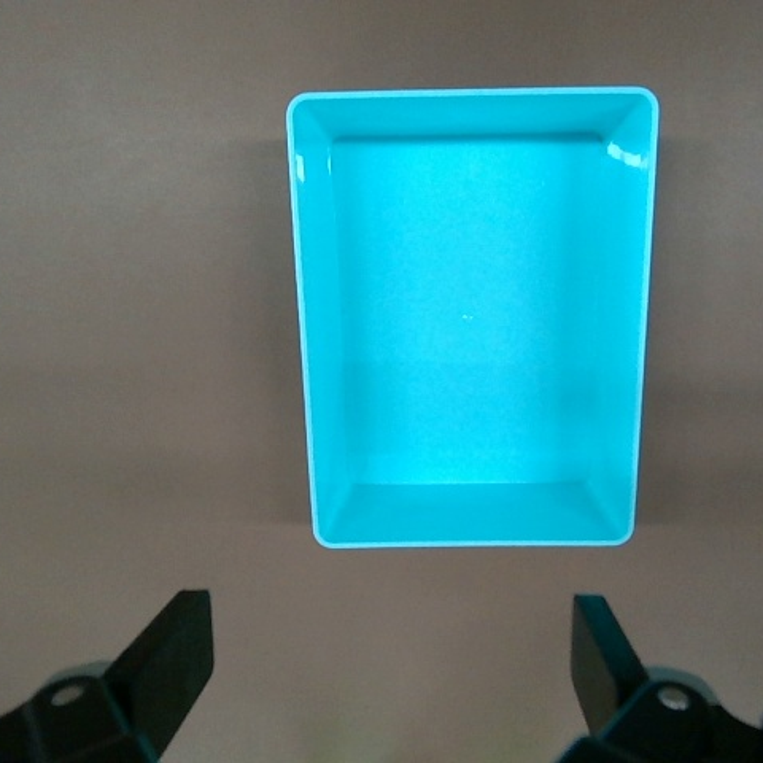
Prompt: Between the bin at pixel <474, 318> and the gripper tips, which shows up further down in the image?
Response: the gripper tips

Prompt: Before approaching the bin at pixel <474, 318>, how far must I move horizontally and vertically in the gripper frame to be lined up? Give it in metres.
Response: right 0.042 metres / up 0.073 metres

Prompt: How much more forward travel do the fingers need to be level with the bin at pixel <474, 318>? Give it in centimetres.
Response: ~32.6 centimetres

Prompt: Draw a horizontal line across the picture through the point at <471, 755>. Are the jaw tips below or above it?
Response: above

